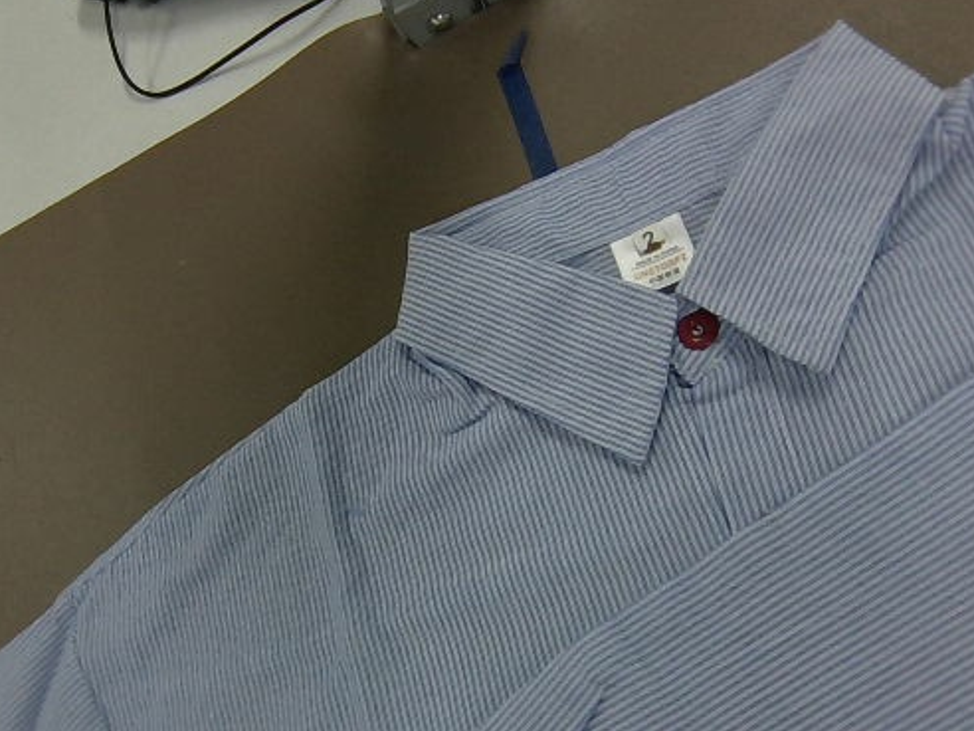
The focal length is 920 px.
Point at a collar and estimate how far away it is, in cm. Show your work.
Location: (806, 145)
Opposite edges: (470, 376), (913, 155)
Size in pixels = √((913 − 470)² + (376 − 155)²) = 495 px
Real size ≈ 15.8 cm
Depth = focal length × real size / size in pixels = 920 × 15.8 / 495 = 29.4 cm
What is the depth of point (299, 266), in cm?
37.9
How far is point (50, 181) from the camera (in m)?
0.61
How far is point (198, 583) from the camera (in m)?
0.36
